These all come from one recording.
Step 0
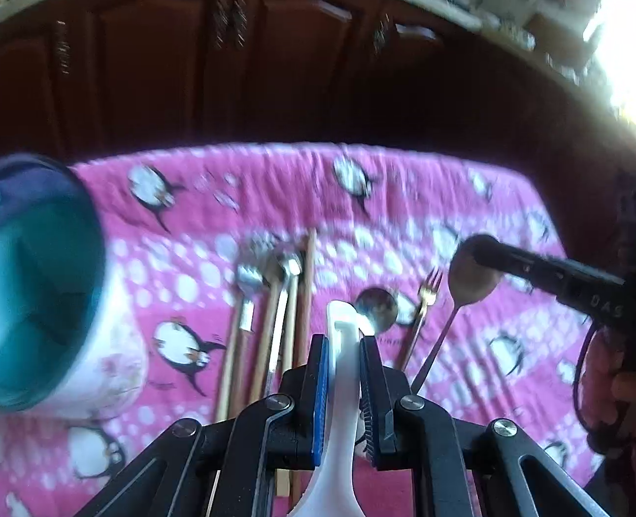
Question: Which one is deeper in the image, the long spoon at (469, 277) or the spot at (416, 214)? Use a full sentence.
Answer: Measured from the camera, the farther of the spot at (416, 214) and the long spoon at (469, 277) is the spot at (416, 214).

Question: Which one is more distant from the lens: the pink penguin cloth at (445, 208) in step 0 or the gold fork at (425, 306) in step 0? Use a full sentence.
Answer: Of the pink penguin cloth at (445, 208) in step 0 and the gold fork at (425, 306) in step 0, the camera is farther from the pink penguin cloth.

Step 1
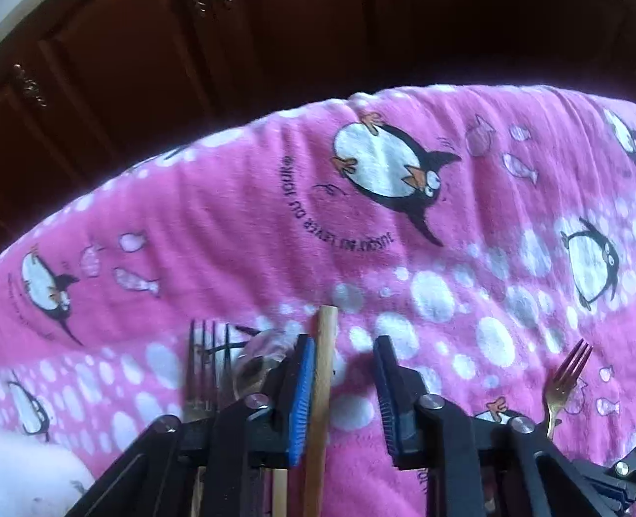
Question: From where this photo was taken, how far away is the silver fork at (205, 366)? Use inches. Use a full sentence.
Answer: The silver fork at (205, 366) appears at a camera distance of 5.0 inches.

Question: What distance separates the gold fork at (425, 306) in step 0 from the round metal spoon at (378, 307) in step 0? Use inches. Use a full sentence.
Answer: The direct distance between the gold fork at (425, 306) in step 0 and the round metal spoon at (378, 307) in step 0 works out to 2.0 inches.

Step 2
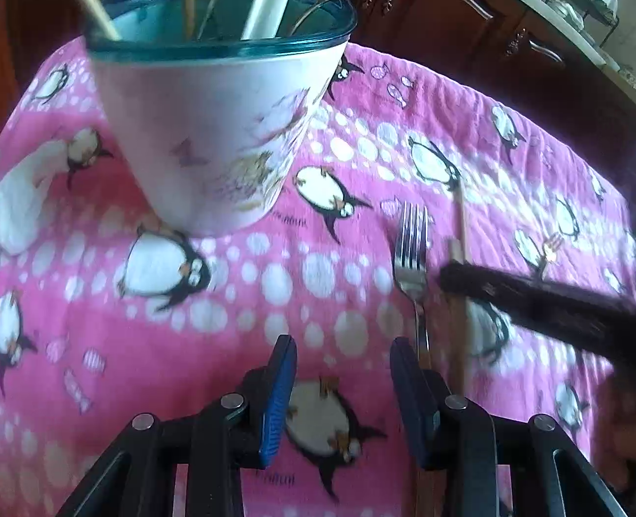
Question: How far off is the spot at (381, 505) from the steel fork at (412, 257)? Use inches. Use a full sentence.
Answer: Measured in 3D, the distance from the steel fork at (412, 257) to the spot at (381, 505) is 5.7 inches.

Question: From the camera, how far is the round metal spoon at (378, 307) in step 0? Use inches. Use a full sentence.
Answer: The round metal spoon at (378, 307) in step 0 lies at roughly 10.2 inches from the camera.

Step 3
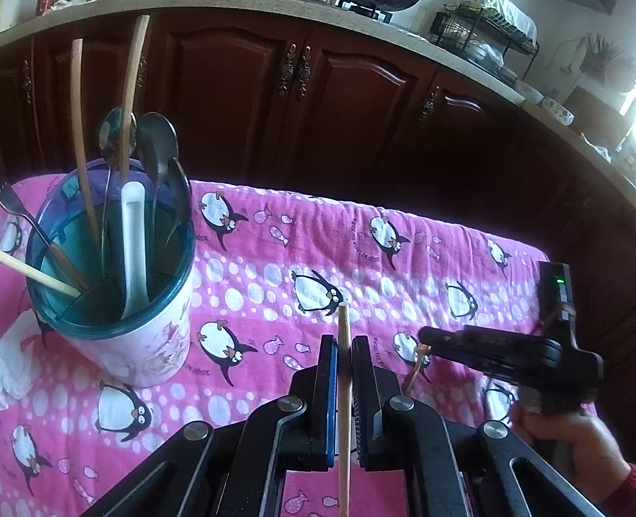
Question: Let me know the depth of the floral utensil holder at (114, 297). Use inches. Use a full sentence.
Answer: In camera coordinates, the floral utensil holder at (114, 297) has a depth of 6.5 inches.

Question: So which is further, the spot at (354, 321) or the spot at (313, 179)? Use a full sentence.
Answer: Ranking the spot at (354, 321) and the spot at (313, 179) by depth, the farther comes out as the spot at (313, 179).

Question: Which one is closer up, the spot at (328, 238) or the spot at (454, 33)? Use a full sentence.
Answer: Of the spot at (328, 238) and the spot at (454, 33), the camera is closer to the spot at (328, 238).

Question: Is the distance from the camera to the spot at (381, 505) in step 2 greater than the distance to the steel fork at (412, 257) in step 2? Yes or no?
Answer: no

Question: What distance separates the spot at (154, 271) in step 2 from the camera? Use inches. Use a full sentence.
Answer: The distance from the camera to the spot at (154, 271) in step 2 is 5.6 inches.

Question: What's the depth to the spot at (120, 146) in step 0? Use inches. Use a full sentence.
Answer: In camera coordinates, the spot at (120, 146) in step 0 has a depth of 26.3 inches.

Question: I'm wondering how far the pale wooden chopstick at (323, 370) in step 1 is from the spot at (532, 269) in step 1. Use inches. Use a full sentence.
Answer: The real-world distance between the spot at (532, 269) in step 1 and the pale wooden chopstick at (323, 370) in step 1 is approximately 4.4 inches.

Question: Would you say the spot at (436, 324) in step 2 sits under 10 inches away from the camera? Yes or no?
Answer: yes

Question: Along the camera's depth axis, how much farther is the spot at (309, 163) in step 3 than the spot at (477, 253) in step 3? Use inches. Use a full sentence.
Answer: The additional distance from the camera to the spot at (309, 163) in step 3, beyond the spot at (477, 253) in step 3, is 21.3 inches.

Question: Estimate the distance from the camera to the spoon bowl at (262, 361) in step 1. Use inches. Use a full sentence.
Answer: From the lens, the spoon bowl at (262, 361) in step 1 is about 5.0 inches away.

